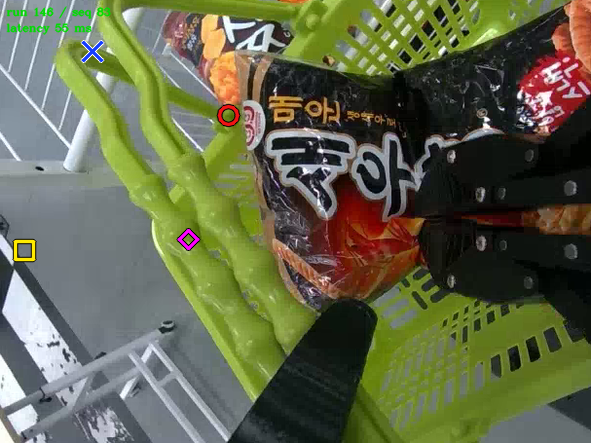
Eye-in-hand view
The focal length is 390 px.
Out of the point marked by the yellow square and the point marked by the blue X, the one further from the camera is the point marked by the yellow square.
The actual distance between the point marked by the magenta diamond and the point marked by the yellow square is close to 295.8 centimeters.
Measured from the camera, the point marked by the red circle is 27.1 centimeters away.
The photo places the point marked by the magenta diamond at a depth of 11.8 centimeters.
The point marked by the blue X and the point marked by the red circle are 11.8 centimeters apart.
